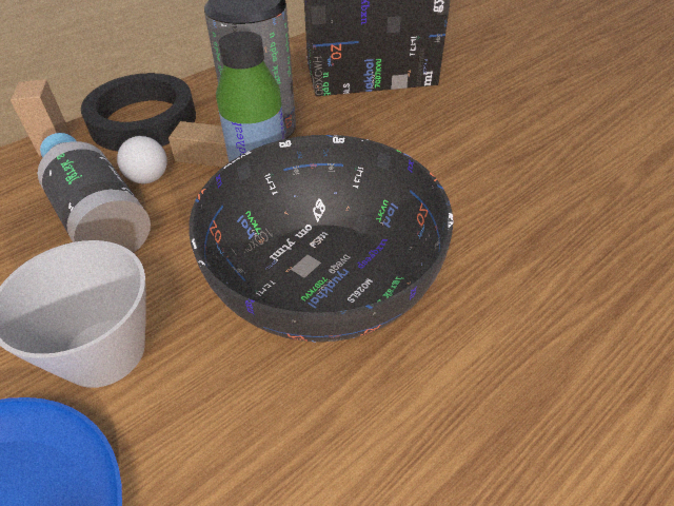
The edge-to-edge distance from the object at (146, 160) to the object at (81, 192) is 0.6 cm.
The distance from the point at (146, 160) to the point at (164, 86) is 13.9 cm.
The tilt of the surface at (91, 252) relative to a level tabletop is 77 degrees.
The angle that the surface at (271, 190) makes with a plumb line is 27 degrees.
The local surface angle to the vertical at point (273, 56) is 0 degrees.
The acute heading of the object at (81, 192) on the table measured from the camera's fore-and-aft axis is 36 degrees.
